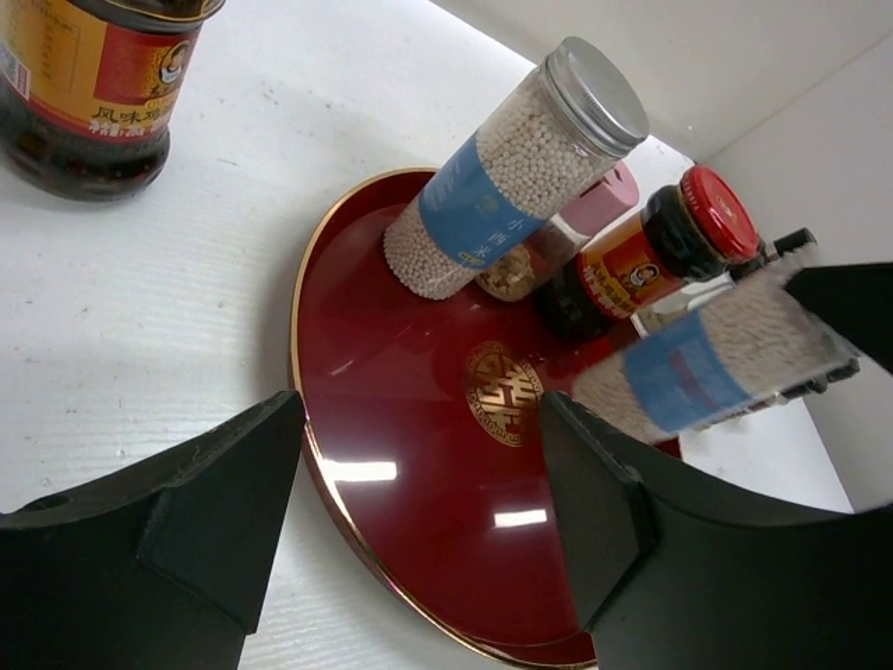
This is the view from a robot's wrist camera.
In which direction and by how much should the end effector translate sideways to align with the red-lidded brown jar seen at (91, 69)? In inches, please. Left: 4.4 inches
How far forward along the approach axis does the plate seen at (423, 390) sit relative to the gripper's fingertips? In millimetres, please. 90 millimetres
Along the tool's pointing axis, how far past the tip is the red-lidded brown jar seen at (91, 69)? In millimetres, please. 103 millimetres
